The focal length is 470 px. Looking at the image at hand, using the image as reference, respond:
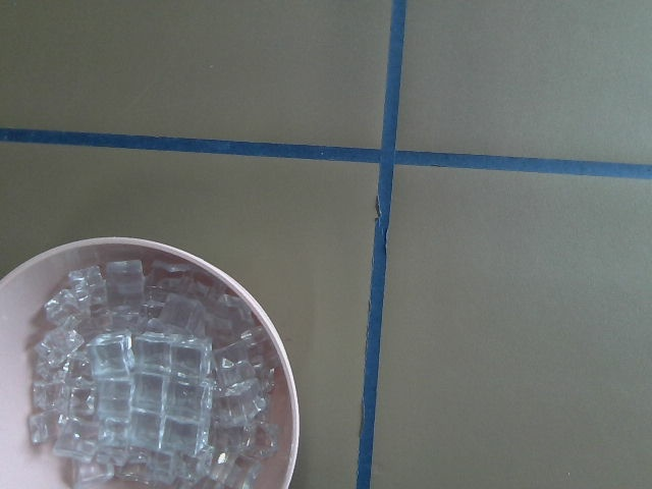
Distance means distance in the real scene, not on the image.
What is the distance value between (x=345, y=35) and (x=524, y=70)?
131mm

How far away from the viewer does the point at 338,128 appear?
34.6 cm

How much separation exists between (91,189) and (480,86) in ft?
0.981

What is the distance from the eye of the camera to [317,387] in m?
0.351

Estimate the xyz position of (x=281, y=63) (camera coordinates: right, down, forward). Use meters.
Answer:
(-0.034, -0.132, 0.347)

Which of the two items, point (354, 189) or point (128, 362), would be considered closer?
point (128, 362)

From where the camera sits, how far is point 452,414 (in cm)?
34.6

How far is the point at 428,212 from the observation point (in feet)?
1.127

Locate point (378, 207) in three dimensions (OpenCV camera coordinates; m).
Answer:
(0.038, -0.026, 0.346)

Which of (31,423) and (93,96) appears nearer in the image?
(31,423)

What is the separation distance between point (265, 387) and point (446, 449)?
0.488 feet

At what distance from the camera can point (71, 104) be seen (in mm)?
357

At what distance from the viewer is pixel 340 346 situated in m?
0.349

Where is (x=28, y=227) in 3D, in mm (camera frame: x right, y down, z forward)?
(-230, -12, 362)

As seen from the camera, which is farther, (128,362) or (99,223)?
(99,223)

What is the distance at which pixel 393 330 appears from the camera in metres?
0.347

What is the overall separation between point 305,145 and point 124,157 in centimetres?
13.7

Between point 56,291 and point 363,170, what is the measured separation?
0.726 ft

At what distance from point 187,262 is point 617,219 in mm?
299

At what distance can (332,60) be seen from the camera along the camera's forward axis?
1.132 ft

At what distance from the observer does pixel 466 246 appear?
342 mm
